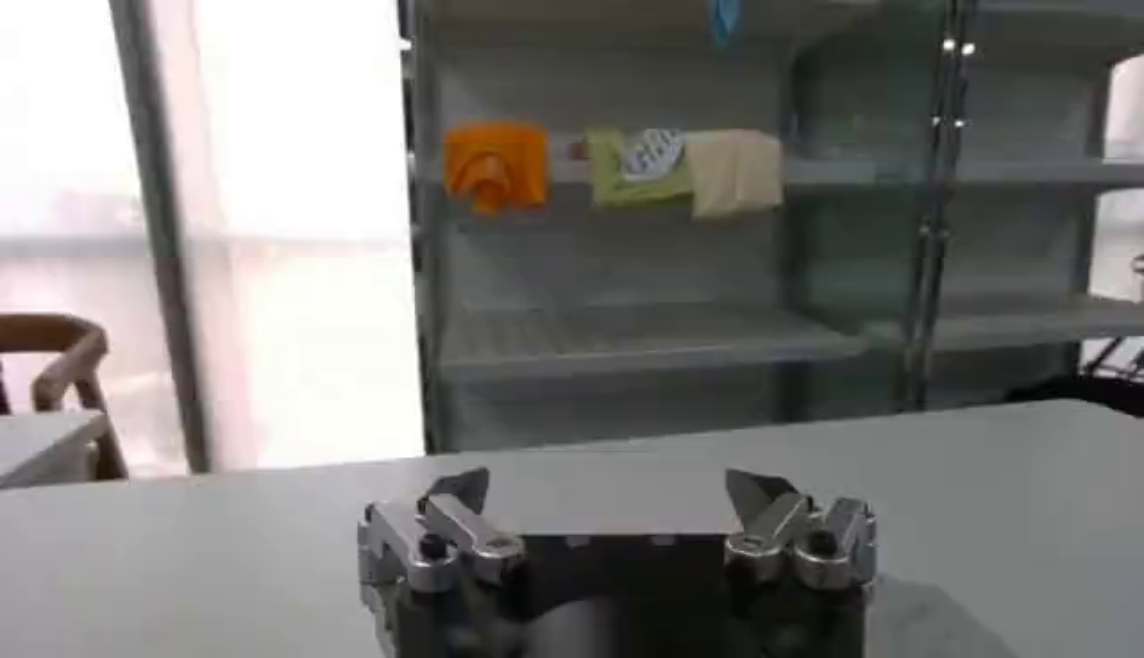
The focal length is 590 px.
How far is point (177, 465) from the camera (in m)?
1.690
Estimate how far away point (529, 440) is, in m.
1.542
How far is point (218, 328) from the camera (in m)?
1.615
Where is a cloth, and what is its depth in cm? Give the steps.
Location: (494, 151)
Edges: (445, 168), (546, 168)
Apparent span = 546 - 445 = 101 px
Physical span ~ 17.7 cm
Depth = focal length * physical span / apparent span = 590 * 17.7 / 101 = 103.4 cm
